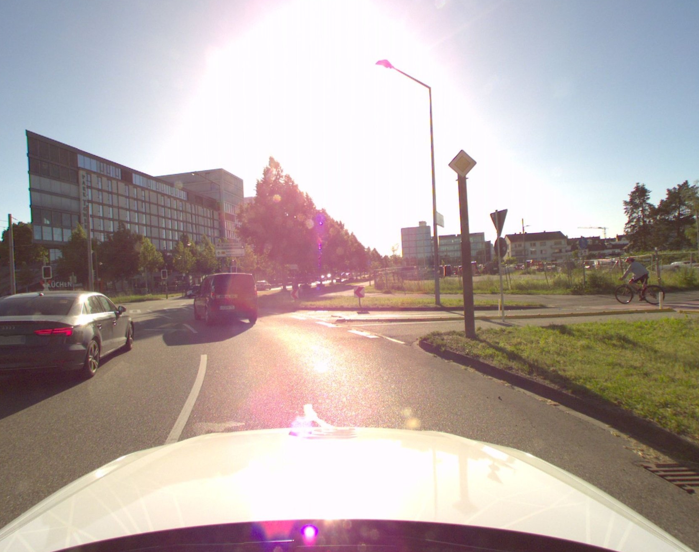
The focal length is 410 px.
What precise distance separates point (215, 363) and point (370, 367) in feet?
9.28

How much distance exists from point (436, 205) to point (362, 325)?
26.3 ft

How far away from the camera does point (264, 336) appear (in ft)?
34.9

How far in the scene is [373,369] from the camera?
6765 millimetres

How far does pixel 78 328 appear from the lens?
5.88m

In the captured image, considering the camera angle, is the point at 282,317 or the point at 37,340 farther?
the point at 282,317

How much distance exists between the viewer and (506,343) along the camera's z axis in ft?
26.2

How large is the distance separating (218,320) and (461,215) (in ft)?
28.1

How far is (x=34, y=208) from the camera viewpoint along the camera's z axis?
65.6m

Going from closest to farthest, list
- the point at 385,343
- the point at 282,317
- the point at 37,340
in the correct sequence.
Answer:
the point at 37,340 < the point at 385,343 < the point at 282,317

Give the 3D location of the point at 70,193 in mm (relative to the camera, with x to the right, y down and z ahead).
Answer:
(-53996, -15723, 73691)

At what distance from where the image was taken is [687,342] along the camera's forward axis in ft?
22.5

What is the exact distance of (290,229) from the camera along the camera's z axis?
135 feet

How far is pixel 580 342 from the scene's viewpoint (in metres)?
7.32

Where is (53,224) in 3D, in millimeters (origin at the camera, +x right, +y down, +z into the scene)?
(-54287, -9280, 69601)

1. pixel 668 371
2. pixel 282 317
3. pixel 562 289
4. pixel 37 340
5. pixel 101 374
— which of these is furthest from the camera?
pixel 562 289

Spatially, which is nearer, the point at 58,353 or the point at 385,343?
the point at 58,353

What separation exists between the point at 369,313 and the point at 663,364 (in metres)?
11.8

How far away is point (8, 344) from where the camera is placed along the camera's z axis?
4.99 m

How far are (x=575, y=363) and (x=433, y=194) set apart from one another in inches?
511

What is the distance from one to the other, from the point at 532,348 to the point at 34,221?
82.9 meters

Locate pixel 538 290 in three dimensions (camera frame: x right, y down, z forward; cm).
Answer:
(1013, 78, 2304)

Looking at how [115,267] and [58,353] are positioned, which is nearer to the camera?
[58,353]
